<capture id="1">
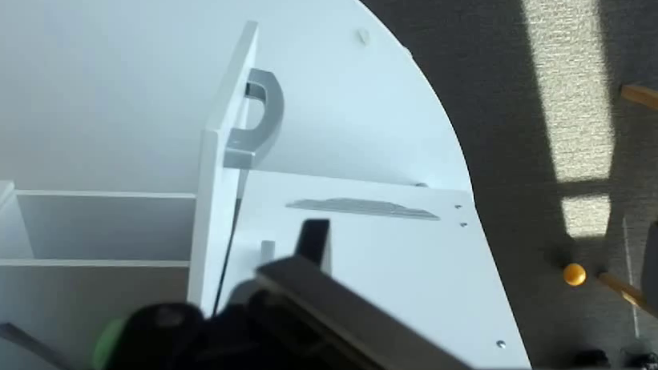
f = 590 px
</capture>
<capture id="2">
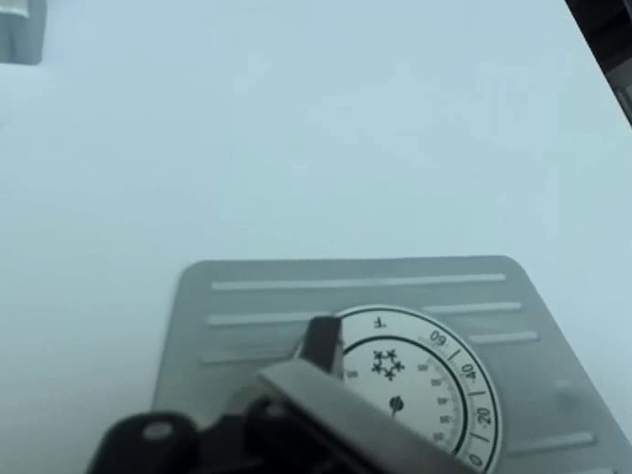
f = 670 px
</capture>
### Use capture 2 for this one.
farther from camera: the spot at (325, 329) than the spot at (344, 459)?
Yes.

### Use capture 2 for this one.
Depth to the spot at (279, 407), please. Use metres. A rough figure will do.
Approx. 0.11 m.

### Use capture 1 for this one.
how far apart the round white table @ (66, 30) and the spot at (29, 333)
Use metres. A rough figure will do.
Approx. 0.31 m.

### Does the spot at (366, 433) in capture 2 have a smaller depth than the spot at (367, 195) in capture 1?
Yes.

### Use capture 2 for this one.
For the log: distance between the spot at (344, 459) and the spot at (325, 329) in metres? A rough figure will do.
Approx. 0.06 m.

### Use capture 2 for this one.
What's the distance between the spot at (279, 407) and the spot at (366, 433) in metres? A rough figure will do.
Approx. 0.02 m.

